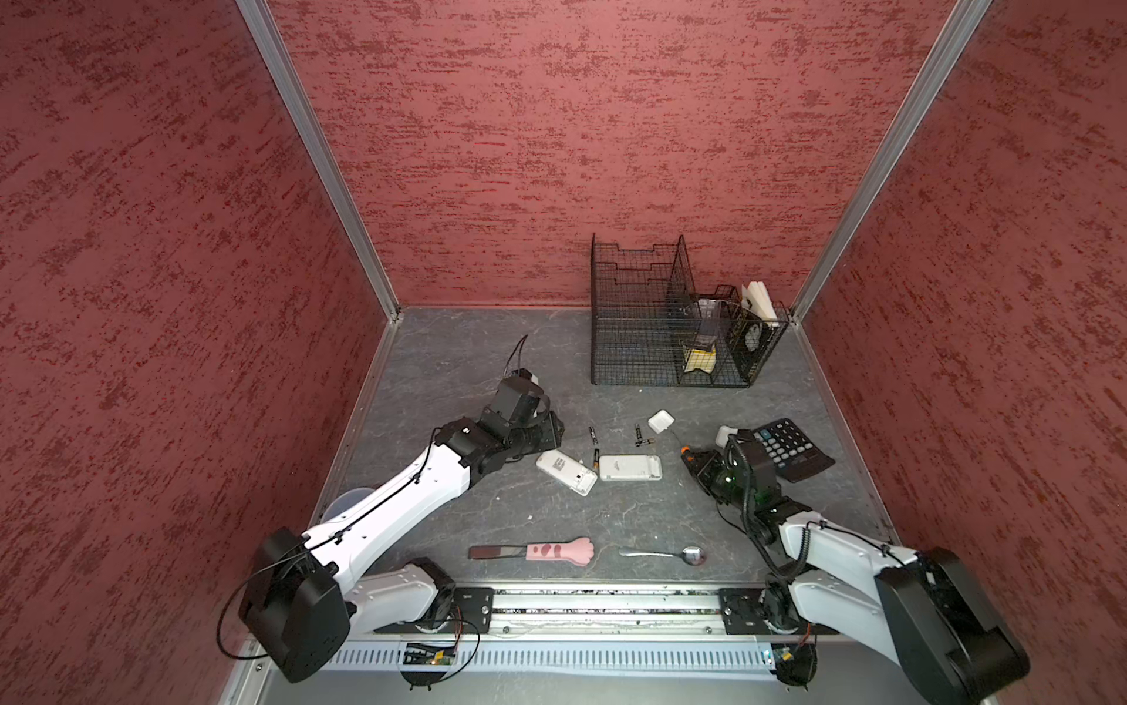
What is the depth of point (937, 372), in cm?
79.6
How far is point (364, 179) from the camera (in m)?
0.972
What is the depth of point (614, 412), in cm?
102.5
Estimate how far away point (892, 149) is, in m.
0.891
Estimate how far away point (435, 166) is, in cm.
94.5
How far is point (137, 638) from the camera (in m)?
0.544
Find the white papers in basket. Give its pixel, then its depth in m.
(754, 296), 0.998 m
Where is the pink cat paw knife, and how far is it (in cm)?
(580, 551), 79.6 cm
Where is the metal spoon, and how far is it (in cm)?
(694, 556), 79.4 cm
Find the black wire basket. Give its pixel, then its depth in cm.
(650, 326), 120.5 cm
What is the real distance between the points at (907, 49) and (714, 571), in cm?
102.9
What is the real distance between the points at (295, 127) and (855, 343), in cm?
132.7
